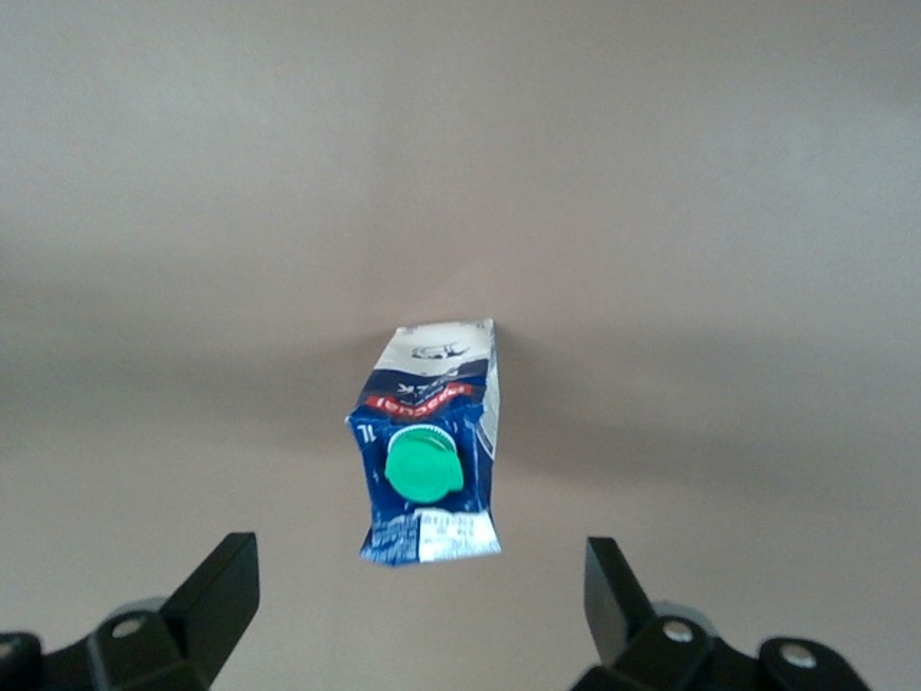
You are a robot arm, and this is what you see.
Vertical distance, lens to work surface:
16.4 inches
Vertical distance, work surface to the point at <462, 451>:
7.4 inches
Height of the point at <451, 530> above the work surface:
7.7 inches
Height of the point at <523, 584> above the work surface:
0.0 inches
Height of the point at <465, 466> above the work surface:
7.5 inches
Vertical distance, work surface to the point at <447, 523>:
7.7 inches
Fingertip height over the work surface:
10.8 inches
